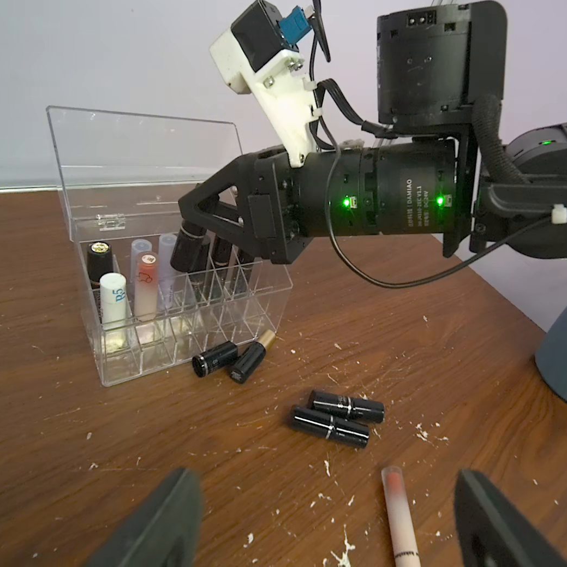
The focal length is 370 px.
Is the pink lipstick at 395,513 less than 0.6 m from where the fingers end? Write 1 for yes and 0 for no. -> 1
